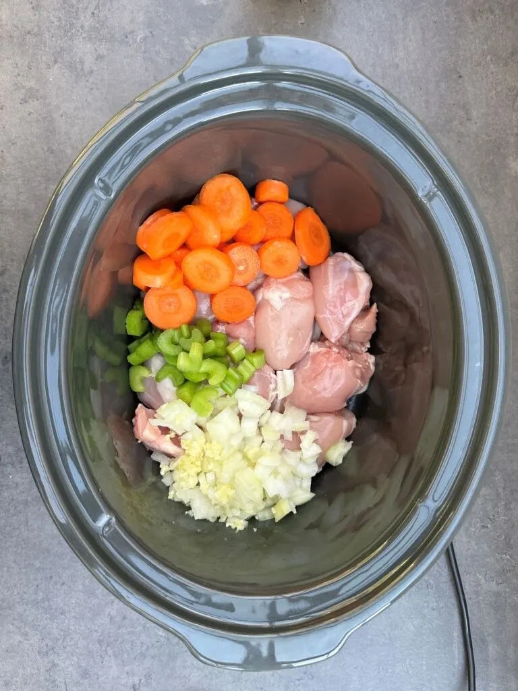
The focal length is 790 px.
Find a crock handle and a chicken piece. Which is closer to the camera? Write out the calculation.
Crock handle: pixel (268, 645), depth ≈ 42.2 cm
Chicken piece: pixel (284, 319), depth ≈ 49.9 cm
Compare the depths: 42.2 < 49.9
Answer: crock handle
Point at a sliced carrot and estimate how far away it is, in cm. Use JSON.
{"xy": [227, 202], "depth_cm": 48.2}
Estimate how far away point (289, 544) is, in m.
0.49
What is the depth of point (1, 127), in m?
0.56
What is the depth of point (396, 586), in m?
0.43
